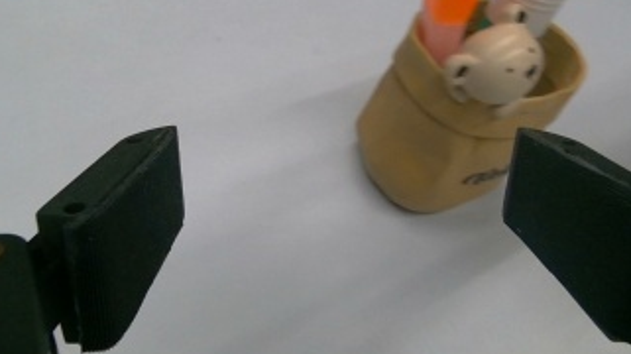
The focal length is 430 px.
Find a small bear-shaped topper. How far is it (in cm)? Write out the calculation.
Location: (494, 67)
Opposite edges: (469, 37), (526, 94)
Apparent size = √((526 − 469)² + (94 − 37)²) = 81 px
Real size ≈ 2.7 cm
Depth = focal length × real size / apparent size = 430 × 2.7 / 81 = 14.3 cm
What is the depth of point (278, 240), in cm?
19.4
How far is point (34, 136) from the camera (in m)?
0.213
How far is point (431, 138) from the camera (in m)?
0.175
